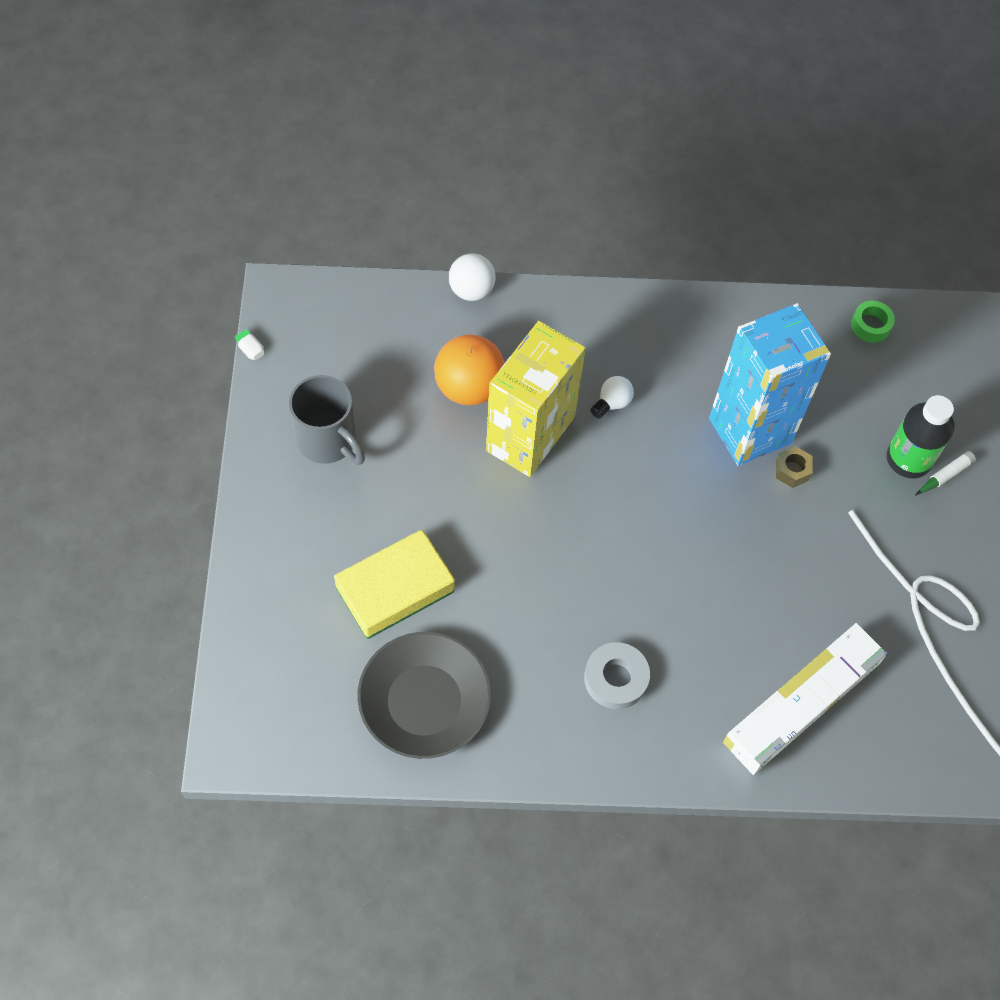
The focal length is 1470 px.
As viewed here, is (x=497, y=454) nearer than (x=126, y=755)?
Yes

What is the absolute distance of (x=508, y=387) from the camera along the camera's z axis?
61.94 inches

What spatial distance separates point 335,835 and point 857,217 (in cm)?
164.7

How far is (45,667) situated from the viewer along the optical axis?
101.12 inches

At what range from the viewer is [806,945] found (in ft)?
7.873

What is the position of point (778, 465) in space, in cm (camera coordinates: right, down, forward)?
(32.1, -4.0, 170.0)

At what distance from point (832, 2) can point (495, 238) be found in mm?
1014

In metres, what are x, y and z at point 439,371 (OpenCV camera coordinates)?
(-0.070, -0.148, 1.695)

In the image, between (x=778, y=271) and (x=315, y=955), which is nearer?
(x=315, y=955)

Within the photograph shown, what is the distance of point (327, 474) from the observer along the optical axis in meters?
1.693

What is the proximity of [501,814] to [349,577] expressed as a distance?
1.000 m

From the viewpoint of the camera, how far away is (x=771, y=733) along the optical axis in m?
1.536

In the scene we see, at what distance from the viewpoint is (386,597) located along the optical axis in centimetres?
159.1

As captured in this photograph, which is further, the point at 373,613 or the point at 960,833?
the point at 960,833

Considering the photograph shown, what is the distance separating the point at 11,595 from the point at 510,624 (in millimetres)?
1340

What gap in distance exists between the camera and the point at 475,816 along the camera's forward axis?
8.125ft

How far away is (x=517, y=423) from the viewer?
1.612m
